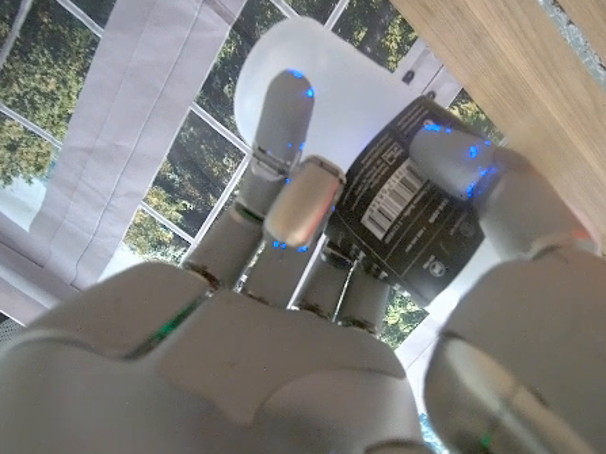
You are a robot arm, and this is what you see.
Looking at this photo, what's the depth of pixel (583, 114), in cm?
about 27.6 centimetres
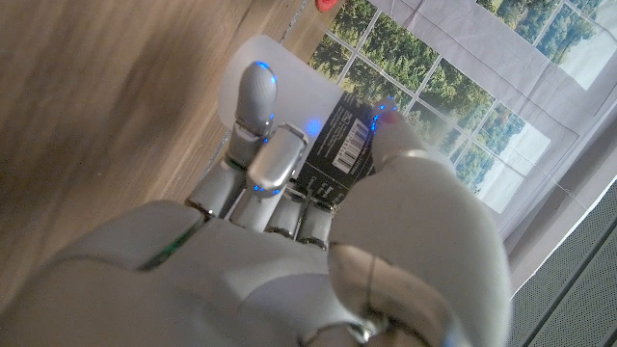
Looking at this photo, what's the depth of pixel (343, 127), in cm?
about 11.9 centimetres
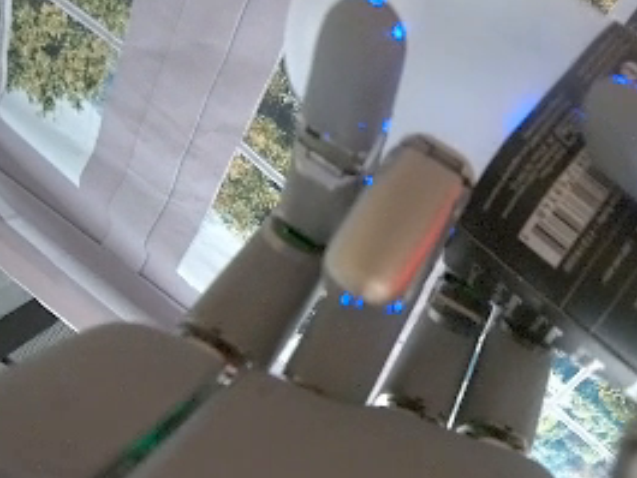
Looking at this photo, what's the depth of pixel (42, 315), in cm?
about 163.6 centimetres
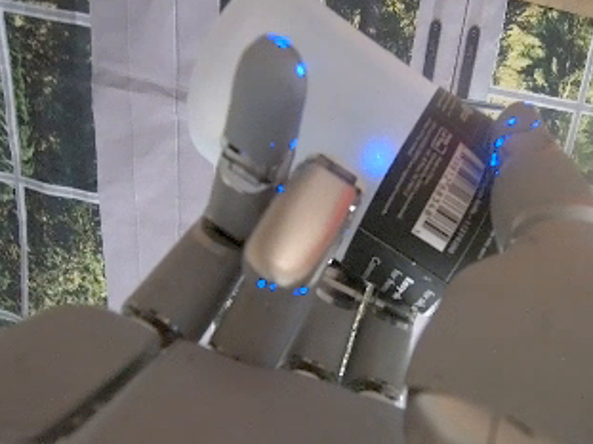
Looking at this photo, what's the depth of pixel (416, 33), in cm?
about 50.8 centimetres
